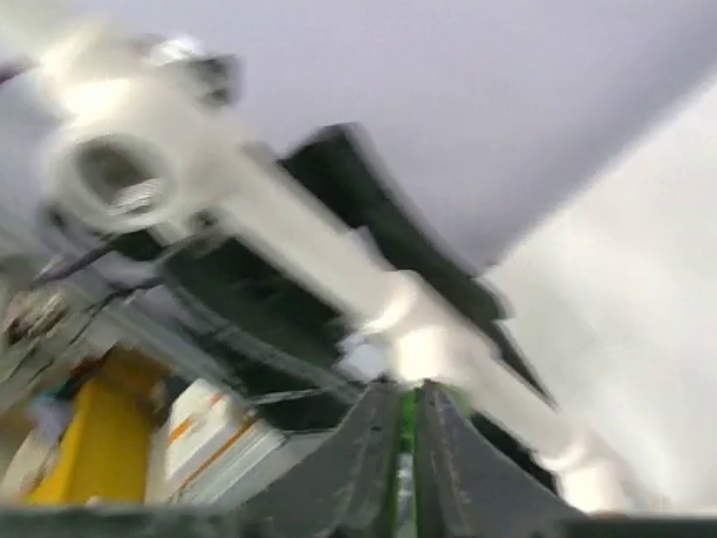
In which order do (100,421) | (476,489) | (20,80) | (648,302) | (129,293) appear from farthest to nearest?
(100,421) > (129,293) > (20,80) > (648,302) > (476,489)

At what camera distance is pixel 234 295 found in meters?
0.284

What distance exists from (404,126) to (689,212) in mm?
321

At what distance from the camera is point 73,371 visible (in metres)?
3.193

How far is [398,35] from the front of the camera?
704mm

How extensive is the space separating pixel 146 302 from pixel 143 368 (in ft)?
8.873

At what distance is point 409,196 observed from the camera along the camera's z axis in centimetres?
78.7

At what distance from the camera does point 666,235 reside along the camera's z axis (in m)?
0.629

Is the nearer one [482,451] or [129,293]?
[482,451]

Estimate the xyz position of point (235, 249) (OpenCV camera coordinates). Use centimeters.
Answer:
(-5.6, -0.9, 30.4)

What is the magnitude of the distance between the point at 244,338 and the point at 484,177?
568 millimetres

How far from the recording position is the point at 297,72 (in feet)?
2.329

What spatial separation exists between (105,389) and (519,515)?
330.8 centimetres

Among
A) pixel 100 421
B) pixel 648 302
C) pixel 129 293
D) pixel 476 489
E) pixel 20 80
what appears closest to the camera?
pixel 476 489

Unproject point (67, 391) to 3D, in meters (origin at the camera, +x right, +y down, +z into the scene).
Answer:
(-1.359, 0.577, 3.094)

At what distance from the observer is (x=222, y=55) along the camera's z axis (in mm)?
695

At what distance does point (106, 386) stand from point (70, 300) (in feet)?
8.376

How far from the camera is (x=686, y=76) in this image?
76.1 centimetres

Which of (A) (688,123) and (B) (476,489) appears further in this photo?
(A) (688,123)

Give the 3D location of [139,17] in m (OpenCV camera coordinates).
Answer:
(-0.213, -0.246, 0.671)

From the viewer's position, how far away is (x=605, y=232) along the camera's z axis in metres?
0.698

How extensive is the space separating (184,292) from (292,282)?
0.061 metres

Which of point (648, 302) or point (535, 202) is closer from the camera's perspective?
point (648, 302)
